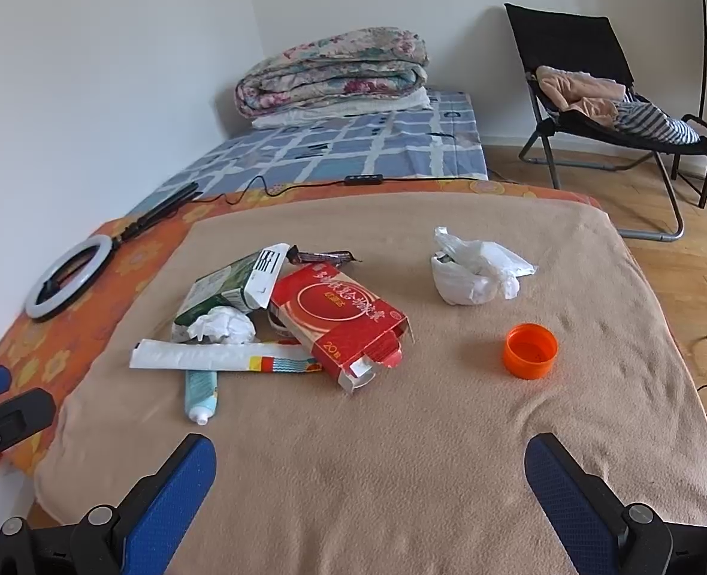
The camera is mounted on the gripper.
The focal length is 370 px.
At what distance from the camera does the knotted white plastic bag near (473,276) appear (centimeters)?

33.2 centimeters.

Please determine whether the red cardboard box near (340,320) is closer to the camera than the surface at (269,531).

Nope.

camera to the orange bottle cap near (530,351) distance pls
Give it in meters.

0.292 meters.

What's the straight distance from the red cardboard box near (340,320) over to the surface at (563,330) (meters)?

0.212 meters.

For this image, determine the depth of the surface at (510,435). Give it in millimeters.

237 millimeters.

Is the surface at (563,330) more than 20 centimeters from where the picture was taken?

Yep.

